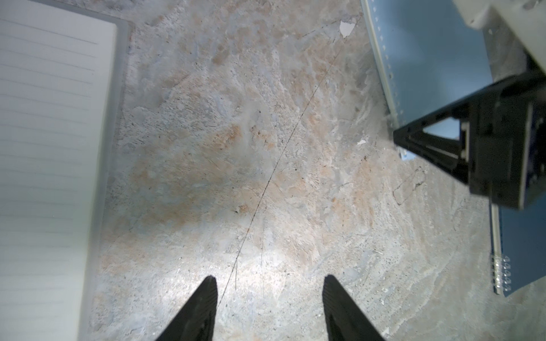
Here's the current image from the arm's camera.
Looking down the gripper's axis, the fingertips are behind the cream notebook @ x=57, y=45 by 9.3 cm.
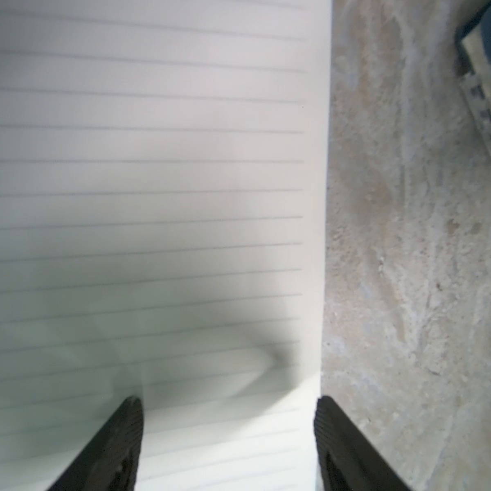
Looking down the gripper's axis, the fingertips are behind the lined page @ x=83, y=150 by 2.6 cm.
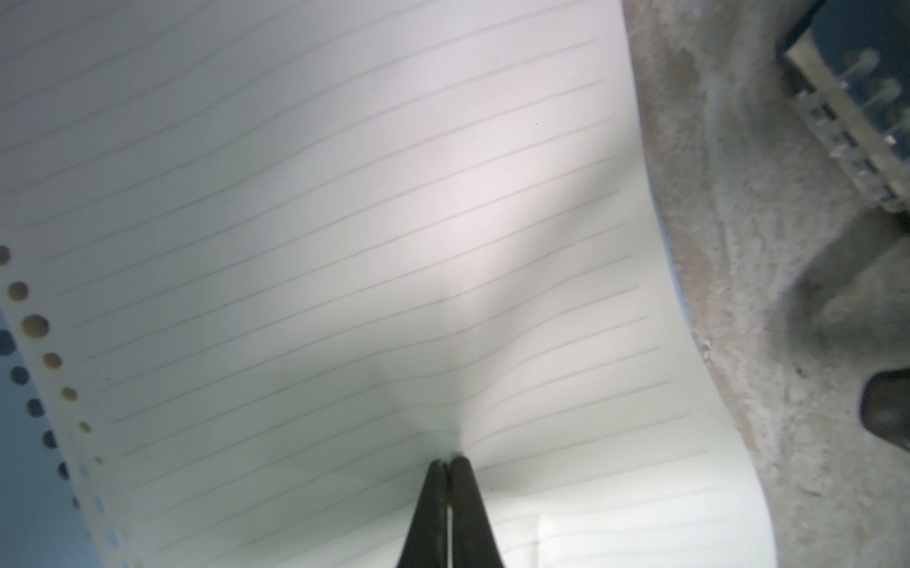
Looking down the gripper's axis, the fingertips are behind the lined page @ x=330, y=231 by 1.6 cm.
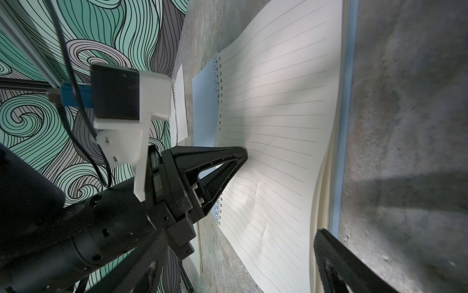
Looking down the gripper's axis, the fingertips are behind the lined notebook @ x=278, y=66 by 9.7 cm.
